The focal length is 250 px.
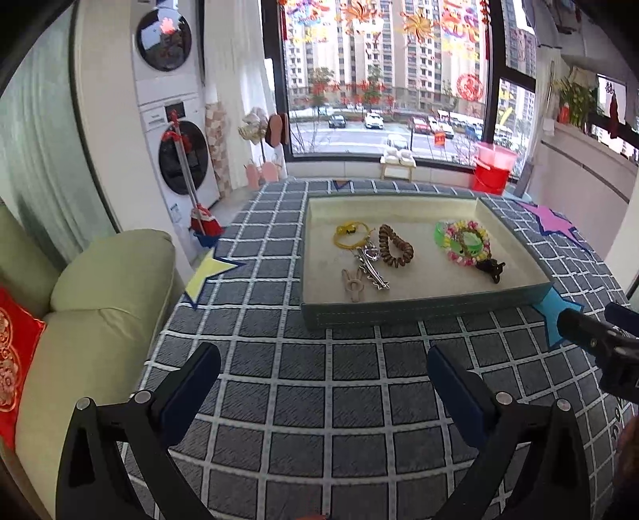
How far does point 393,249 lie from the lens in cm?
29.3

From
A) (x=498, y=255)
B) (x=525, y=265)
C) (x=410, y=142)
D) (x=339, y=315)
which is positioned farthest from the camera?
(x=410, y=142)

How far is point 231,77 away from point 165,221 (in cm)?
133.7

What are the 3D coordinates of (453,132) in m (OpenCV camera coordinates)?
(1.109, -1.187, 1.608)

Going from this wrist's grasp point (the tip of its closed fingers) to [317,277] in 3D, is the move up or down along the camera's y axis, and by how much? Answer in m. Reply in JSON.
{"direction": "up", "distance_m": 0.030}

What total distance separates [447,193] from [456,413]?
18.11 inches

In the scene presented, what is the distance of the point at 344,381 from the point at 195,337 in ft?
0.48

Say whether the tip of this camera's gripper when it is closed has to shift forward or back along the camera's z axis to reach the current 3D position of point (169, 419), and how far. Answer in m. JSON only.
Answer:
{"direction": "back", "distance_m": 0.073}

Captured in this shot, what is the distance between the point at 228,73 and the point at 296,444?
212.9cm

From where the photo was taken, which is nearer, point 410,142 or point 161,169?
point 161,169

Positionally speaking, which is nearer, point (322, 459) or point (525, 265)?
point (322, 459)

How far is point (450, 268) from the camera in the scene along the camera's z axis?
26.3 cm

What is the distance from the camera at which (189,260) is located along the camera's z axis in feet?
3.83

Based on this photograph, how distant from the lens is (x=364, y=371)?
184 millimetres

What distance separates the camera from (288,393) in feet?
0.57

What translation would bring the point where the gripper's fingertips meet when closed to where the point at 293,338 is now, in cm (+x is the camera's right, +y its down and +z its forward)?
(-2.5, 2.2, 8.0)

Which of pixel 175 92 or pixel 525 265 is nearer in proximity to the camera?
pixel 525 265

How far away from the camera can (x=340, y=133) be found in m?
1.82

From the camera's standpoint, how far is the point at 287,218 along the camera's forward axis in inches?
14.49

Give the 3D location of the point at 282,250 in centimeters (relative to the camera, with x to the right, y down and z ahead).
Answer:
(-4.9, -3.0, 30.9)

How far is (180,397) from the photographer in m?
0.07

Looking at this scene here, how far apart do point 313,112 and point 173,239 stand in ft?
4.98

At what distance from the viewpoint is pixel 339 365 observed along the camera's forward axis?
19.0 cm

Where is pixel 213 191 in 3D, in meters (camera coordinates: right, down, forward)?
(-0.815, -0.613, 1.653)

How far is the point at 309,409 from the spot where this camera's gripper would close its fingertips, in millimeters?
73

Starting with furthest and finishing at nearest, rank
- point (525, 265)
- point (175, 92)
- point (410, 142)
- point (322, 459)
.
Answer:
1. point (410, 142)
2. point (175, 92)
3. point (525, 265)
4. point (322, 459)

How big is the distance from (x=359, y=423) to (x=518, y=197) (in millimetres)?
2278
